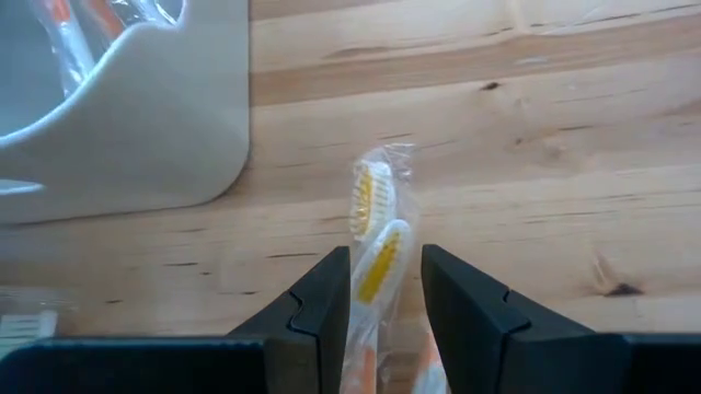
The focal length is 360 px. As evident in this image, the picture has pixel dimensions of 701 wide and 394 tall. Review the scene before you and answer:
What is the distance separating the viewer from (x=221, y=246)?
13.6 cm

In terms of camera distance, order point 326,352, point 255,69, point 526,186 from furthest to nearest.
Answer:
point 255,69 > point 526,186 > point 326,352

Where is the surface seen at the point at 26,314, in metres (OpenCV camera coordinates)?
(-0.129, 0.046, 0.136)

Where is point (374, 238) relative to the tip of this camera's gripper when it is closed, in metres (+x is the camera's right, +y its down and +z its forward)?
(-0.005, -0.004, 0.016)

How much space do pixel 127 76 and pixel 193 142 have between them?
36 mm

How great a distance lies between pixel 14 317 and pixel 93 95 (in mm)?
127

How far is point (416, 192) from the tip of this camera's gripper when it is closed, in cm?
3.2

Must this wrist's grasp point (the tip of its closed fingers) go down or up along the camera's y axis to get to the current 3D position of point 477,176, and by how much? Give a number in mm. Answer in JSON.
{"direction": "up", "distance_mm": 26}

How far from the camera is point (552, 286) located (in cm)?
12.0

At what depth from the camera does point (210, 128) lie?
0.365ft

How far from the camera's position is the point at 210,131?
0.11 m

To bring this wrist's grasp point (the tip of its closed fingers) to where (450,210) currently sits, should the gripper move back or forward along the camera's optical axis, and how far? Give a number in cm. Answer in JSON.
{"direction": "forward", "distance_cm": 2.1}

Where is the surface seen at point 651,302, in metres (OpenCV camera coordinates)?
(0.097, 0.035, 0.116)

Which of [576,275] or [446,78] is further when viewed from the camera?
[446,78]

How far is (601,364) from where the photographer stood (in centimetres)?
3.8

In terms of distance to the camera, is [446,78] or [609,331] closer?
[609,331]

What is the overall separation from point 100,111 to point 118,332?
0.10m

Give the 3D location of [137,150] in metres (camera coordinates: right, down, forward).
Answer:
(-0.056, -0.012, 0.090)

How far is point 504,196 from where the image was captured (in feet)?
0.42

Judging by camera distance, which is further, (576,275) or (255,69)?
(255,69)

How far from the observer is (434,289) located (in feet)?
0.30

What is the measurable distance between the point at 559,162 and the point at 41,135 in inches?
5.85

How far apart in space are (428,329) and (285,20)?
142 mm

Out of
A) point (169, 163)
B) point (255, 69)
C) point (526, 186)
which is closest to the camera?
point (169, 163)

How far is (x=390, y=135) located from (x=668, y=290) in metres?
0.11

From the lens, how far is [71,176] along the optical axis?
3.55 inches

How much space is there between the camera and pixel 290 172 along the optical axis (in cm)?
14.1
